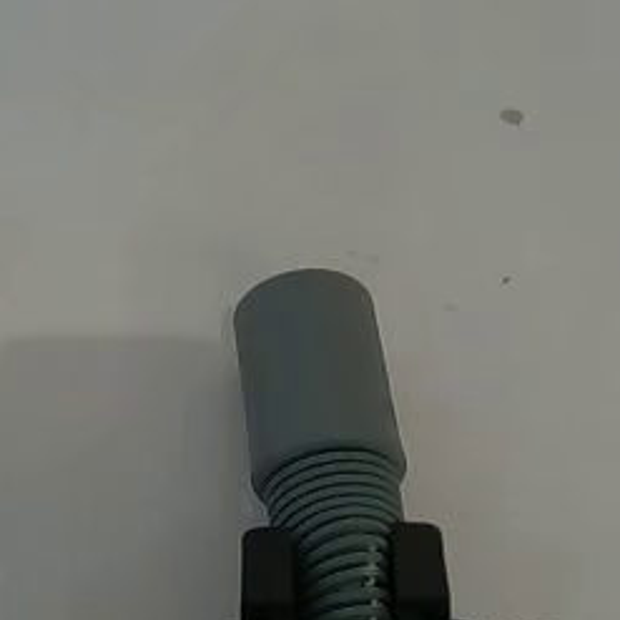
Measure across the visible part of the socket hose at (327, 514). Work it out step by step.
Real size ≈ 2.3 cm
Edge pixels: (272, 521), (399, 506)
Apparent size = √((399 − 272)² + (521 − 506)²) = 128 px
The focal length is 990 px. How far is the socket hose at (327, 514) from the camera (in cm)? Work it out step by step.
Depth = focal length × real size / apparent size = 990 × 2.3 / 128 = 17.8 cm
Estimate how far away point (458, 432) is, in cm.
21.4
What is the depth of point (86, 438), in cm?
20.6
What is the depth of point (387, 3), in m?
0.282
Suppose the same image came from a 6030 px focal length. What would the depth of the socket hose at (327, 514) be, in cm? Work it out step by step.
Depth = focal length × real size / apparent size = 6030 × 2.3 / 128 = 108.4 cm
